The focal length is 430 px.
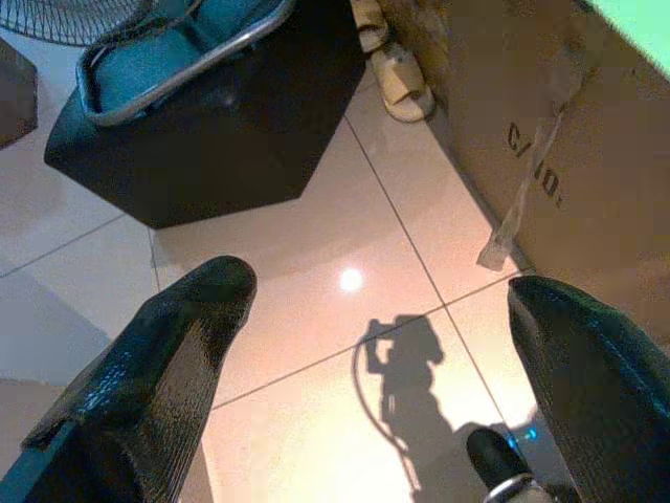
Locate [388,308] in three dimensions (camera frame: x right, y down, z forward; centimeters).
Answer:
(8.9, 9.7, 76.2)

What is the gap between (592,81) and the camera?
0.315 m

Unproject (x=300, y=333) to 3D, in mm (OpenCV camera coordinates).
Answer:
(-70, 147, 787)

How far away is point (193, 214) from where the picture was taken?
90.9cm

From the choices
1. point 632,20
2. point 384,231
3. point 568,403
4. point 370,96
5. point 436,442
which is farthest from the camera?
point 370,96

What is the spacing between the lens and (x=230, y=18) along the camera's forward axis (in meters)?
0.676

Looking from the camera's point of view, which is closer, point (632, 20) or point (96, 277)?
point (632, 20)

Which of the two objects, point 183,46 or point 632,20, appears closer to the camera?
point 632,20

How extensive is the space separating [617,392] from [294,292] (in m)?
0.770

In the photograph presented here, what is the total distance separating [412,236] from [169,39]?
1.767 feet

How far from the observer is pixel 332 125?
912 mm

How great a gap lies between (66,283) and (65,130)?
0.419 meters

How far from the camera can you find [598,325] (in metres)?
0.071

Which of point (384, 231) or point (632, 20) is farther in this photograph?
point (384, 231)

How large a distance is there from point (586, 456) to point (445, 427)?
2.112ft

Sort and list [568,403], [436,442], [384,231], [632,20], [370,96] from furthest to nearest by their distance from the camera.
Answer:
1. [370,96]
2. [384,231]
3. [436,442]
4. [632,20]
5. [568,403]

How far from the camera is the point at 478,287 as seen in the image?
0.733 meters

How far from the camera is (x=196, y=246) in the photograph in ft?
3.024

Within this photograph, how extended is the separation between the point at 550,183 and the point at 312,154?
501mm

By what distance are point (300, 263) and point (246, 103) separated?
0.323 meters

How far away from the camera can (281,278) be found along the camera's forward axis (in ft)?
2.765

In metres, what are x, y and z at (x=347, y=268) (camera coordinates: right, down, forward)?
(0.015, 0.028, 0.813)

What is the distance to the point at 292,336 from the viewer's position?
0.788 metres
